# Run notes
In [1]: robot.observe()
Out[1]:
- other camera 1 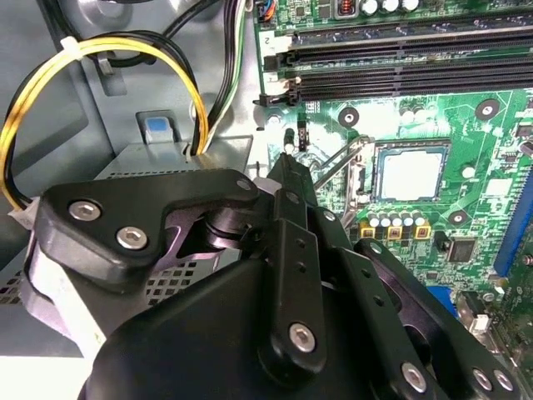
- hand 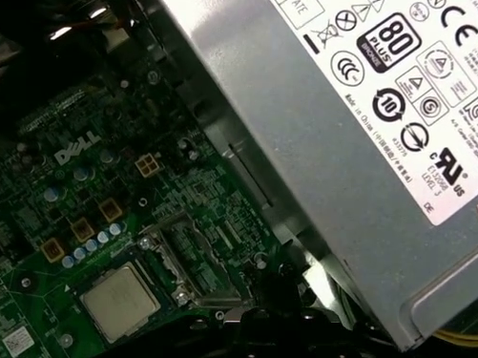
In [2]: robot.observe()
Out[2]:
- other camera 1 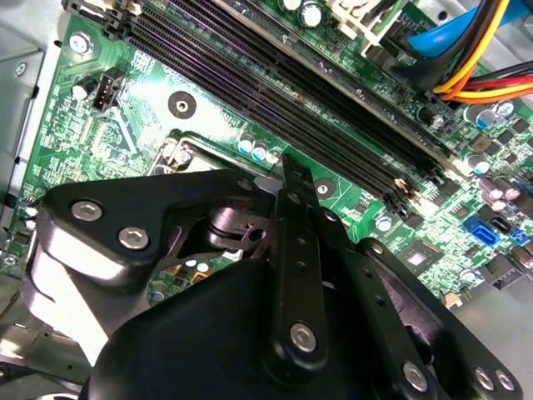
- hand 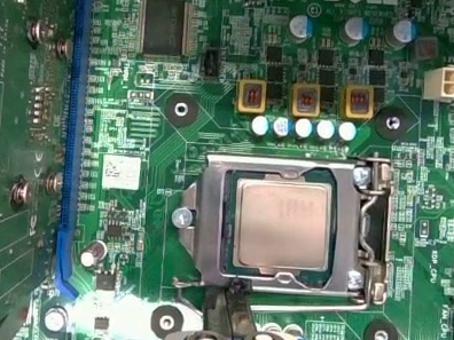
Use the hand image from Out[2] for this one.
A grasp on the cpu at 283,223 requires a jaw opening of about 3.2 centimeters.
